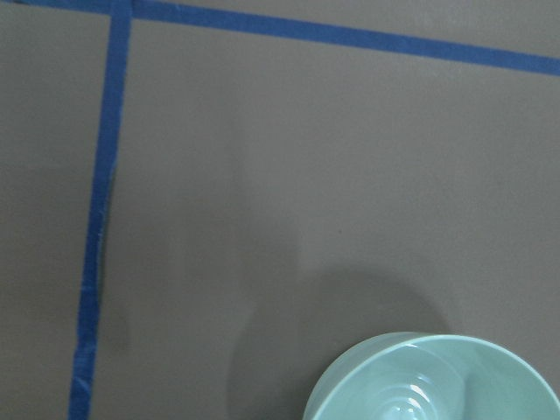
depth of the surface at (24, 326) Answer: It's about 19cm away.
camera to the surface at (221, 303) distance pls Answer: Somewhere near 20cm.
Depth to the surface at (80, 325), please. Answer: The depth is 19cm.
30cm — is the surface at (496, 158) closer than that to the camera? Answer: Yes
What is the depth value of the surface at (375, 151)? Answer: That's 21cm.
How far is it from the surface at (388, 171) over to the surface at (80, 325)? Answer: I'd say 17cm.
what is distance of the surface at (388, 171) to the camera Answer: Looks like 21cm.
